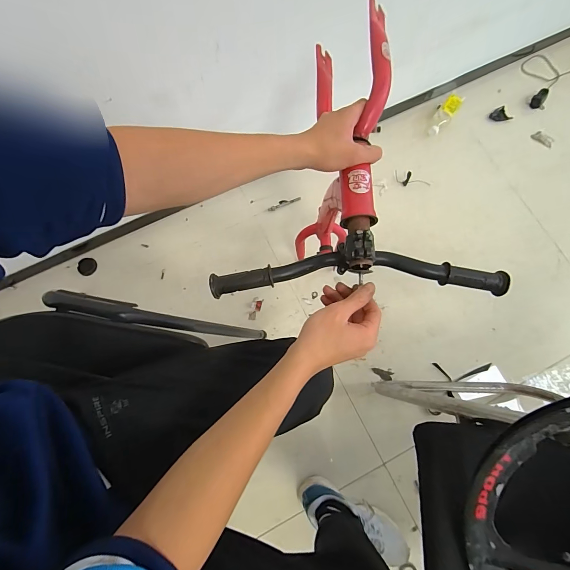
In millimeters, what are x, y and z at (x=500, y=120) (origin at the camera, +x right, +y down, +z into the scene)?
(739, -566, 1090)

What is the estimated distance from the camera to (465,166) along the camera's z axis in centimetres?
104.2

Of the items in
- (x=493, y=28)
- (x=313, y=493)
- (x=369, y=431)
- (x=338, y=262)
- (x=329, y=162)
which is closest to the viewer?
(x=329, y=162)

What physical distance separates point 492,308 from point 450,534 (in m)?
0.708

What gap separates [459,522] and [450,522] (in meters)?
0.011

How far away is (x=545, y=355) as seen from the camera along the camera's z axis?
2.933ft

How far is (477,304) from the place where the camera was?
94.2 centimetres

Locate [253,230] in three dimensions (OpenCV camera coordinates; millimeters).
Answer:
(-99, -174, 1004)

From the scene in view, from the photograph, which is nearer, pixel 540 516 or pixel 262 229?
pixel 540 516

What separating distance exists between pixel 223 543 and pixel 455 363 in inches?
29.21

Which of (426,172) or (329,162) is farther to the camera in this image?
(426,172)

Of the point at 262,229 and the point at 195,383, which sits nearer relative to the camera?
the point at 195,383

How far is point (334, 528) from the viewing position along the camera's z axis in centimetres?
59.7

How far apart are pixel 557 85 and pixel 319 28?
98.9 centimetres

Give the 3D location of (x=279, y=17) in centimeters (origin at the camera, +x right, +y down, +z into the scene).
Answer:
(-1.2, -55.0, 65.4)

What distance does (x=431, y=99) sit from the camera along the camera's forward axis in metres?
1.111

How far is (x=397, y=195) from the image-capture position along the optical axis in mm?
1026

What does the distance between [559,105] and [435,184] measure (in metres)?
0.569

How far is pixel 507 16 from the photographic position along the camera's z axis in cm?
94.3

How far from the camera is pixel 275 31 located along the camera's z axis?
0.678 m

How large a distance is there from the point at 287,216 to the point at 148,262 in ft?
1.473

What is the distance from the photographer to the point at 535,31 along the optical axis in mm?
1045

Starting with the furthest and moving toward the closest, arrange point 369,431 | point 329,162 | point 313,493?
1. point 369,431
2. point 313,493
3. point 329,162
